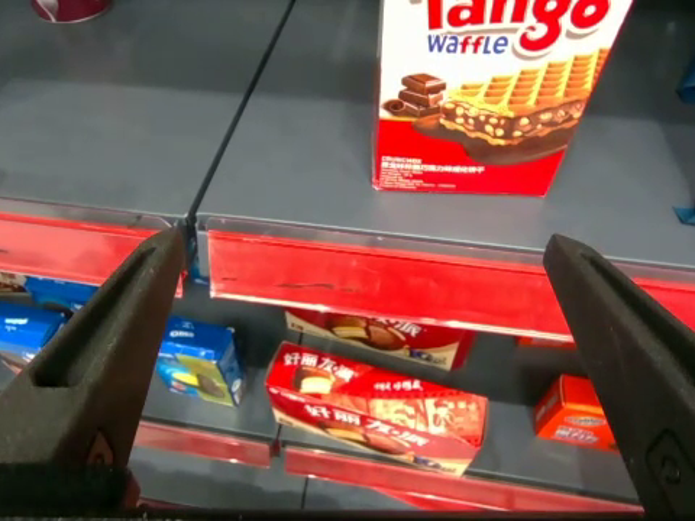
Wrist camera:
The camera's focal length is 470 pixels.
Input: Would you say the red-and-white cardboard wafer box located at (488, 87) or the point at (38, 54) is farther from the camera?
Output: The point at (38, 54)
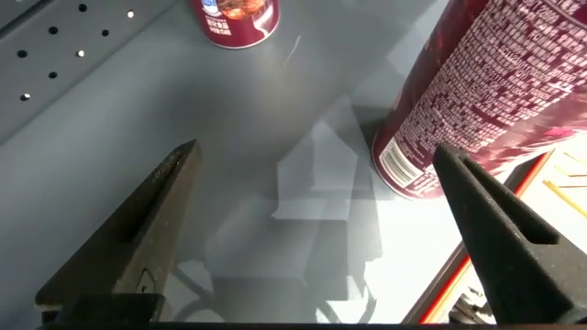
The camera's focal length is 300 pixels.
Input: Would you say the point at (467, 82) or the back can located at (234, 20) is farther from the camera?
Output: The back can located at (234, 20)
